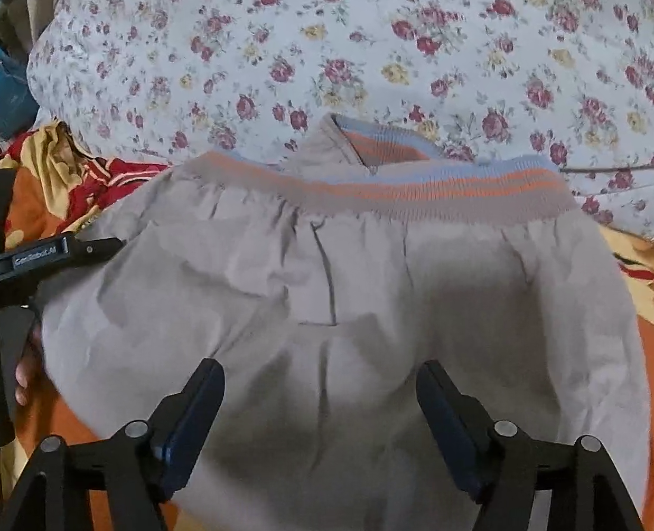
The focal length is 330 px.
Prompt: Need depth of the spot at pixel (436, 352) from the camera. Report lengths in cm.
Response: 15.1 cm

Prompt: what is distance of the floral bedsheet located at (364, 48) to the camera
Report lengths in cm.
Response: 26.5 cm

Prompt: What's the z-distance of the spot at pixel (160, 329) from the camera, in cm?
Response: 17.3 cm

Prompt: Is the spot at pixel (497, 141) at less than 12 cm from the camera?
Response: no

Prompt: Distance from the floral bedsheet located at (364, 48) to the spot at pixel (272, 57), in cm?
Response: 10.1 cm

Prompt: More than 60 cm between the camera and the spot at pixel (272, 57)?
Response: no

